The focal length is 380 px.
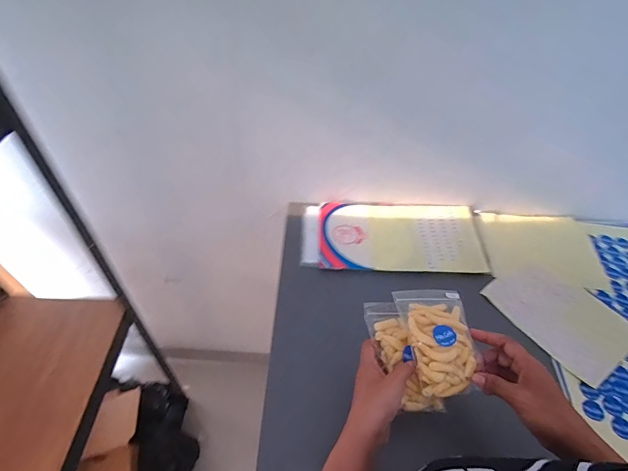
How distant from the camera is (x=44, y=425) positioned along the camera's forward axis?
2.298 ft

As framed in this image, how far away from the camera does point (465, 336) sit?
1.616 feet

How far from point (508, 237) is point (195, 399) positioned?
3.658ft

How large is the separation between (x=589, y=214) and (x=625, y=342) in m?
0.290

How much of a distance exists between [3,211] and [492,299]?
1004 millimetres

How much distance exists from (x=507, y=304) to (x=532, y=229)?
0.201m

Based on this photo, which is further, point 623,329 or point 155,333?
point 155,333

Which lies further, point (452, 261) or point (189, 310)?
point (189, 310)

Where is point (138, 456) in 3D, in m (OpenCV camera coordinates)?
(-0.497, 0.627, 1.090)

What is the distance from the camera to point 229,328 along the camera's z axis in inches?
50.08

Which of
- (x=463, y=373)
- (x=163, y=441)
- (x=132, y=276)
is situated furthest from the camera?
(x=163, y=441)

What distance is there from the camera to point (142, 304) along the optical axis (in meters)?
1.113

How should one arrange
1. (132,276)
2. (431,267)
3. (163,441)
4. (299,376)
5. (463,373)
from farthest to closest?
(163,441) → (132,276) → (431,267) → (299,376) → (463,373)

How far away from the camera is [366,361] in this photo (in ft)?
1.573

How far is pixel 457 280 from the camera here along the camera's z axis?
686 millimetres

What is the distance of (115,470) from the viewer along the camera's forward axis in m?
1.050

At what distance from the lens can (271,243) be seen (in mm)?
972

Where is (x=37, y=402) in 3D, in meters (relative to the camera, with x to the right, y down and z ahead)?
(-0.521, 0.314, 0.724)

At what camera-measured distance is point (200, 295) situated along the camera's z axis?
1139 mm

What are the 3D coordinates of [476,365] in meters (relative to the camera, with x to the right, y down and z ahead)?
(0.198, 0.159, 0.470)

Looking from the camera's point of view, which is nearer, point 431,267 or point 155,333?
point 431,267

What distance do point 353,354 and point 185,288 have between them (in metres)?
0.642
